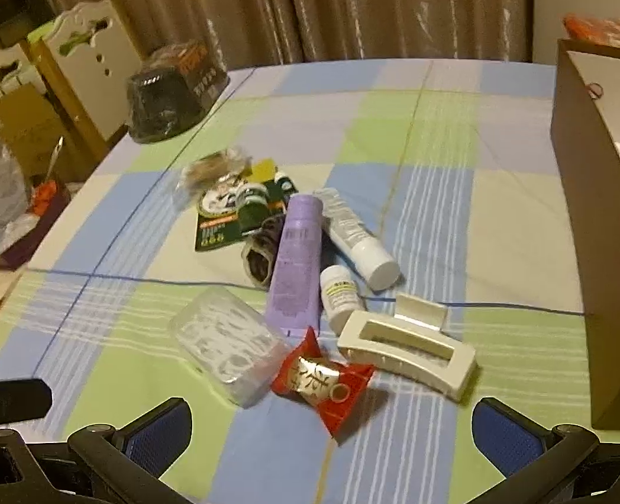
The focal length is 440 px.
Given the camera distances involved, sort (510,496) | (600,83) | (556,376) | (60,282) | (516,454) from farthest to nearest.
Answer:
(60,282)
(600,83)
(556,376)
(516,454)
(510,496)

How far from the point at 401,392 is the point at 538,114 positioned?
0.378 m

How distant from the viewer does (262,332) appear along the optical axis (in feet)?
0.964

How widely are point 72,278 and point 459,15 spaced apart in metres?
1.359

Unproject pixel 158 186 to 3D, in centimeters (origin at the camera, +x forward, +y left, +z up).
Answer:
(49.7, 17.8, 7.9)

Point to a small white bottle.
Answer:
(339, 293)

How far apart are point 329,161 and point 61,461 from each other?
41.3cm

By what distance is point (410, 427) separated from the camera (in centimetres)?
24.5

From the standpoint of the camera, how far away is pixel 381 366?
10.72 inches

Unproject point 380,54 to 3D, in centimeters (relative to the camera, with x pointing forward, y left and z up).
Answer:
(144.2, -24.0, 70.1)

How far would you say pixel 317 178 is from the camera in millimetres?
438

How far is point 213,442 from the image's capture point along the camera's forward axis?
10.37 inches

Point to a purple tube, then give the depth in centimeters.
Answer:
[297,254], 32.7 centimeters

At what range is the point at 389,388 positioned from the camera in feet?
0.874

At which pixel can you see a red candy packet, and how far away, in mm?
[323,382], 248 mm

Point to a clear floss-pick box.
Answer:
[228,347]

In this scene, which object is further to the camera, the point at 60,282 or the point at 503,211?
the point at 60,282

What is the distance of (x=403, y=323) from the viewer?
0.883 ft

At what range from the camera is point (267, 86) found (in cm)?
62.5

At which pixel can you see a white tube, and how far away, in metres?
(359,240), 0.330 metres

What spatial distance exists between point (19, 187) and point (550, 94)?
3.965 feet

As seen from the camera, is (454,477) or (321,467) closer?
(454,477)
